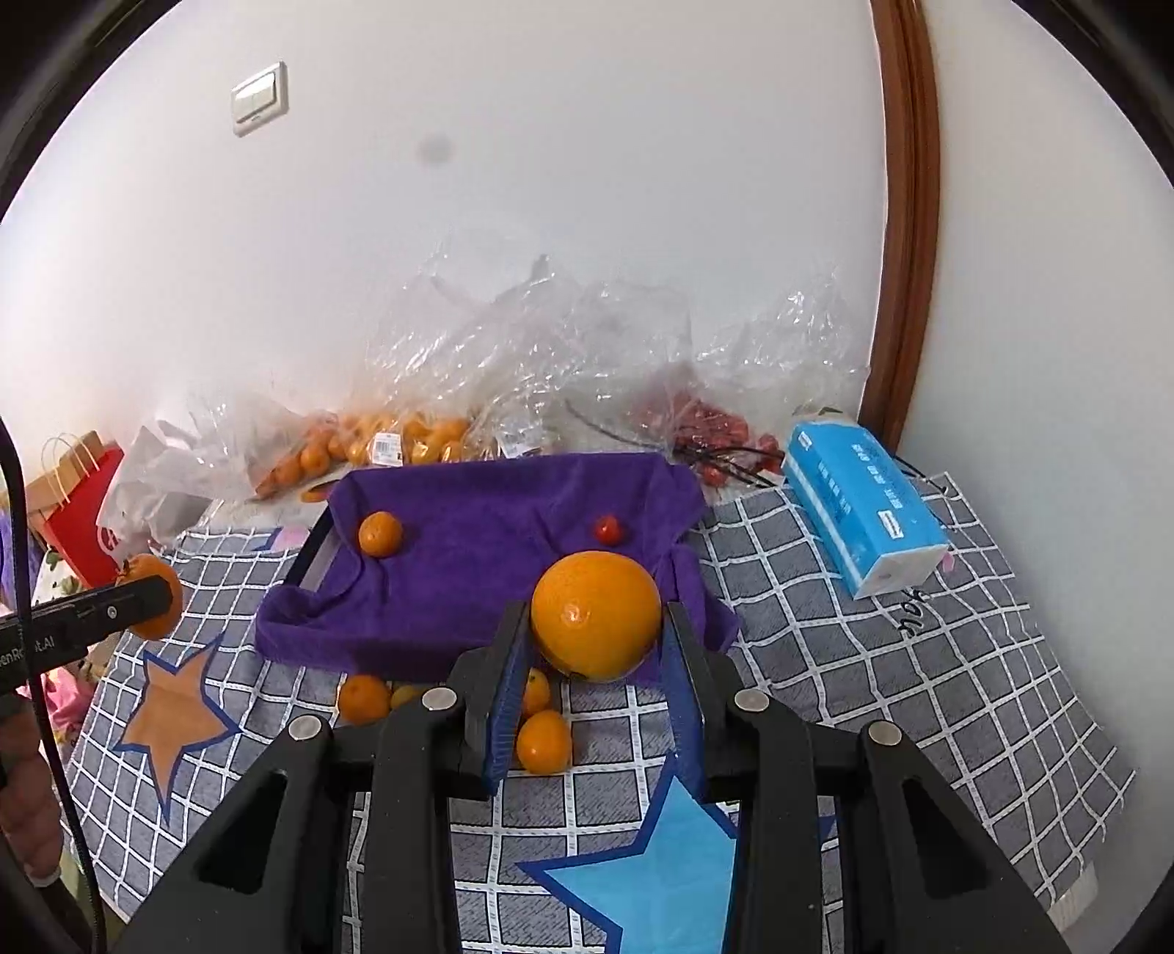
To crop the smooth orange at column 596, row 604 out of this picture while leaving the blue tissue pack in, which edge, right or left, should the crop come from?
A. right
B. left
B
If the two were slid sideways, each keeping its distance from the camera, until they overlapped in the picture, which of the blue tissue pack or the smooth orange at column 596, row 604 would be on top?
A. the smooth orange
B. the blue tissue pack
A
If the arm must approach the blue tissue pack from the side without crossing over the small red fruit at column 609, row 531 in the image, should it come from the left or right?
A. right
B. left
A
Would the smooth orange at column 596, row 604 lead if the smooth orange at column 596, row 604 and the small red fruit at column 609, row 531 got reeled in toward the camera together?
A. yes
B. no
A
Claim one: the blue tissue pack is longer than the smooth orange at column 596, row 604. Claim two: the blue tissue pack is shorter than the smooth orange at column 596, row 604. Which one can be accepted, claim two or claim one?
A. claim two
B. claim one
B
